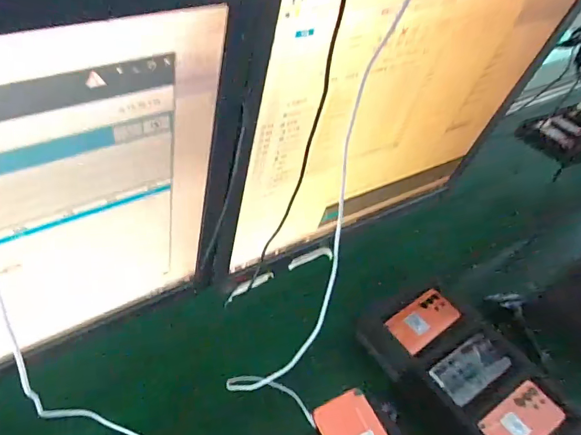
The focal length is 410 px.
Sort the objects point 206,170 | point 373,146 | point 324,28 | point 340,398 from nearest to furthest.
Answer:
point 324,28, point 206,170, point 373,146, point 340,398

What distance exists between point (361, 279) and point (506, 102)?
20.43 inches

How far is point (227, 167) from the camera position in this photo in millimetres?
294

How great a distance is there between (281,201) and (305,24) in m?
0.156

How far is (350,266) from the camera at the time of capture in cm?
93.6

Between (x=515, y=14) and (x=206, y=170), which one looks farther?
(x=515, y=14)

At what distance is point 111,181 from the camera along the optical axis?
0.235 meters

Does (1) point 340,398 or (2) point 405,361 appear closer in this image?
(1) point 340,398

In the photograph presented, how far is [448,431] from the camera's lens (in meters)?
0.774

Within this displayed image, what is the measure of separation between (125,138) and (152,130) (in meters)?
0.016

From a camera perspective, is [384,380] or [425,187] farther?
[384,380]

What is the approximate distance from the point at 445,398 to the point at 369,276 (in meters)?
0.274

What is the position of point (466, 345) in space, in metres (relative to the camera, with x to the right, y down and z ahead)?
(0.345, 0.260, 0.878)

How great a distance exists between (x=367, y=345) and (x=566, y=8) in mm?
691

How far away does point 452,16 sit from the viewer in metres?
0.344

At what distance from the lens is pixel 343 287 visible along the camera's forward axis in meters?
0.957

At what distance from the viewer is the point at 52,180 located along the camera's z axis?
0.687 feet

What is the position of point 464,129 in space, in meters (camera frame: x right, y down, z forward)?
(0.192, -0.099, 0.498)

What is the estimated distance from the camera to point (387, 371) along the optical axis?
34.70 inches

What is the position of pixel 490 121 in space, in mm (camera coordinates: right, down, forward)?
(232, -114, 529)

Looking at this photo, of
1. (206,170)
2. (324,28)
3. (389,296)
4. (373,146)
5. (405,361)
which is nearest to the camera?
(324,28)

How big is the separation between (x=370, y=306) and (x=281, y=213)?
0.602 meters

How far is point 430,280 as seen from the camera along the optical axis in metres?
0.975
